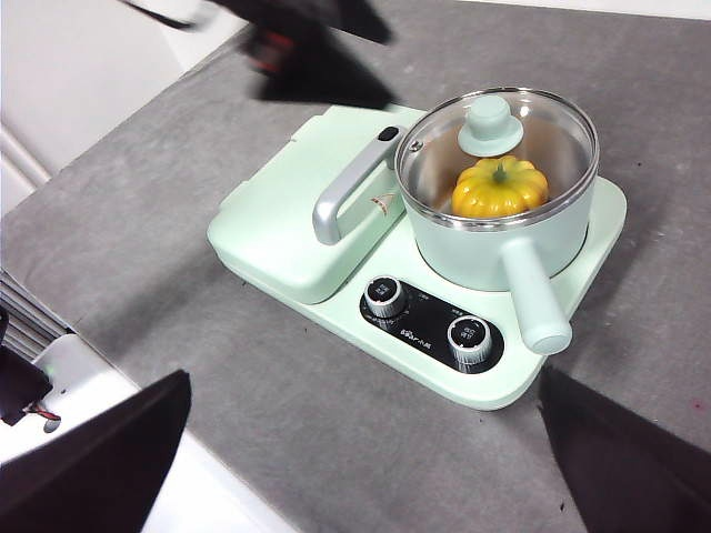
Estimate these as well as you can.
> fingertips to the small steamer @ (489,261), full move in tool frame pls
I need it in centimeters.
In the end effector's own frame, reaching the small steamer @ (489,261) takes a move of 9.8 centimeters to the right, 6.8 centimeters down and 26.4 centimeters forward.
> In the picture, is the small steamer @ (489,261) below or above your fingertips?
The small steamer @ (489,261) appears above the fingertips in the picture.
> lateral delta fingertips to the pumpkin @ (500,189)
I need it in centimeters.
For the fingers to line up with the pumpkin @ (500,189), the hand should shift 11.4 centimeters to the right.
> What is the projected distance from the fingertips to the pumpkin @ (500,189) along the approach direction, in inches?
The gripper's remaining advance to be level with the pumpkin @ (500,189) is 12.3 inches.
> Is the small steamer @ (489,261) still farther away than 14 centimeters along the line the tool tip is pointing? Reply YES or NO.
YES.
